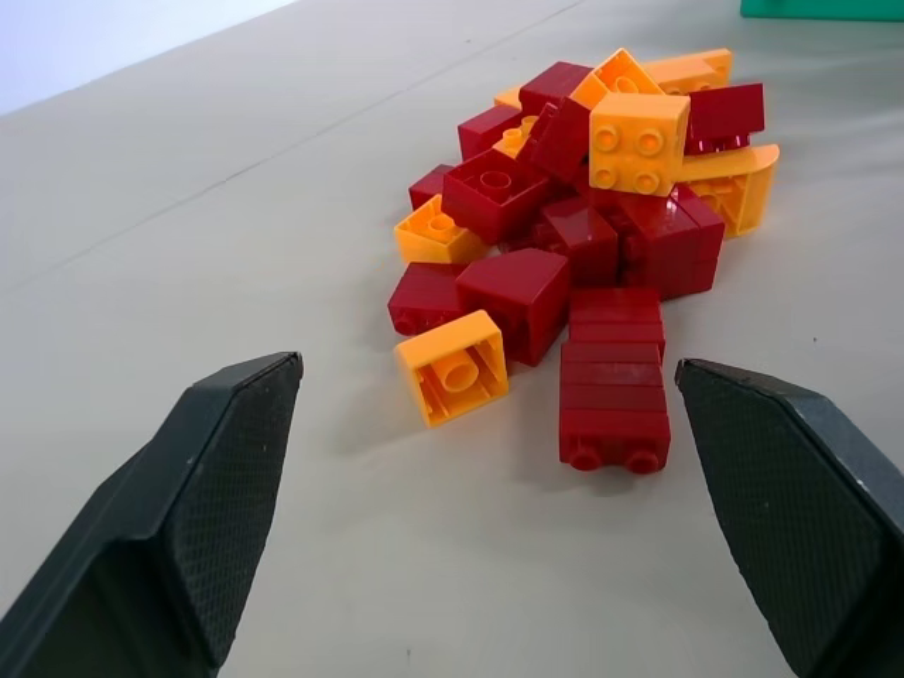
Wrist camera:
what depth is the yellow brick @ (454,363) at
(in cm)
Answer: 17.2 cm
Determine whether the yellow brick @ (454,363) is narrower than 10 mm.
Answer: no
